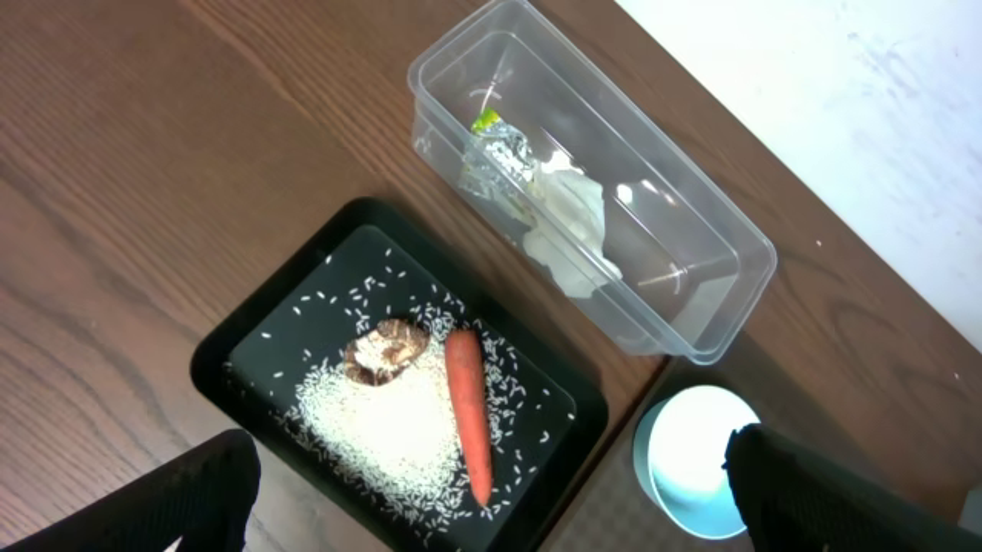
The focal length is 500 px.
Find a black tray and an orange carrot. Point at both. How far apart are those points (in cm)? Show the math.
Black tray: at (370, 239), depth ≈ 41.7 cm
Orange carrot: at (465, 367), depth ≈ 38.8 cm
Offset in the image plane ≈ 13.0 cm
Depth offset = 41.7 - 38.8 = 2.9 cm
Straight-line distance = √(offset in the image plane² + depth offset²) = √(13.0² + 2.9²) = 13.3 cm
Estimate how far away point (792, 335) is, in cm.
52.3
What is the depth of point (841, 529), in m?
0.066
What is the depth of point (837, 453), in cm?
50.2
